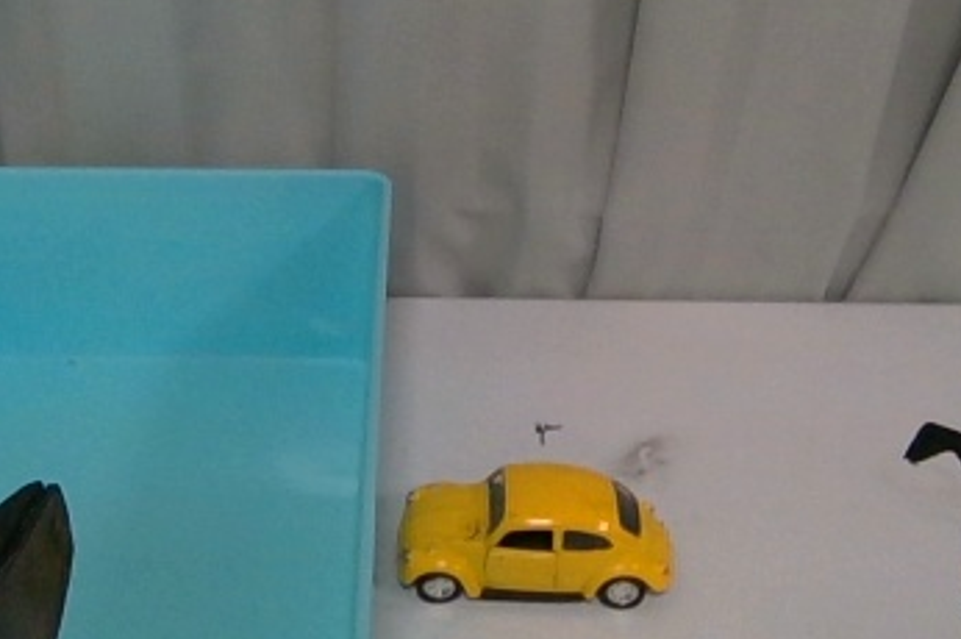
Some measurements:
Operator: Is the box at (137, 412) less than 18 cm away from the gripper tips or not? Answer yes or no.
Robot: No
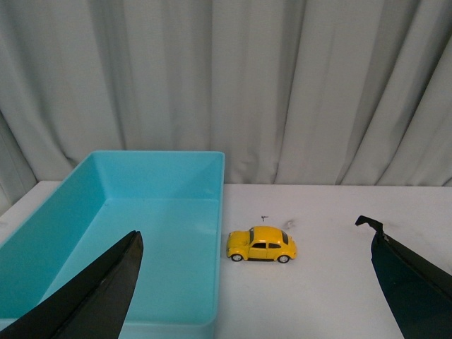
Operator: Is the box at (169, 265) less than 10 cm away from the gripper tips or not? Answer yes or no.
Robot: No
